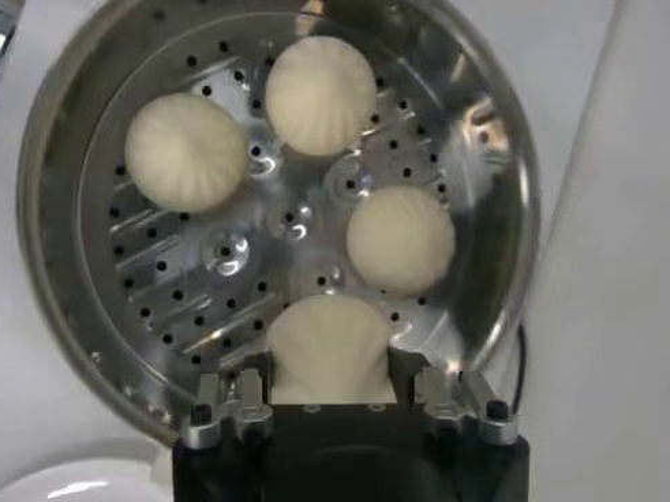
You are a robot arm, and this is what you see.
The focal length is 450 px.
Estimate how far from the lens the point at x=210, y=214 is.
~308 mm.
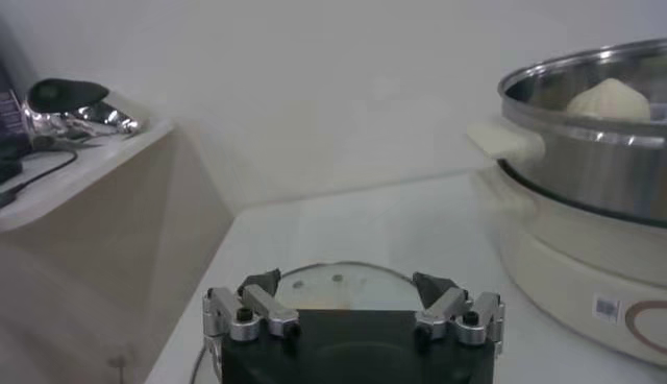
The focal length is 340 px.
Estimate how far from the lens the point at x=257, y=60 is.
~588 mm.
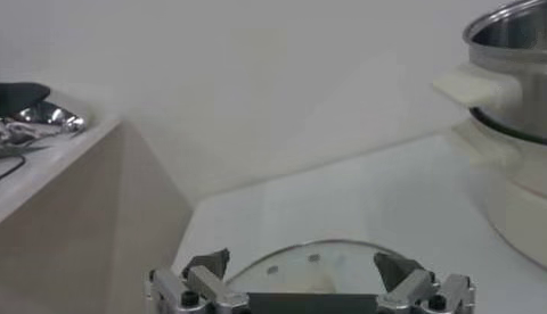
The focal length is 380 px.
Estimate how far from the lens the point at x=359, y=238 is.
~482 mm.
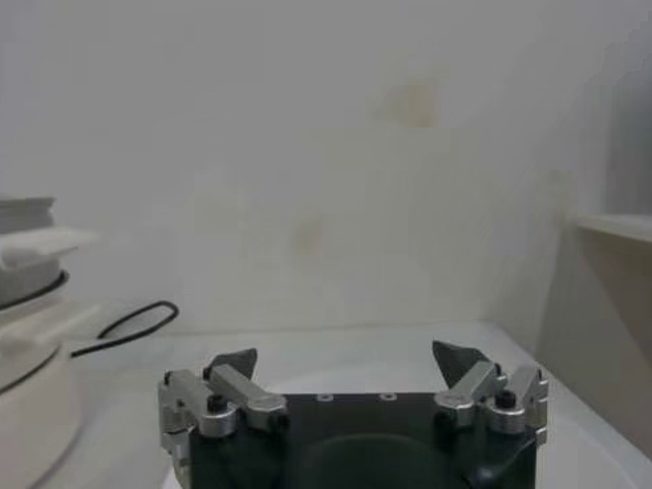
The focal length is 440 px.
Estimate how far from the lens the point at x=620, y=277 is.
~670 mm.
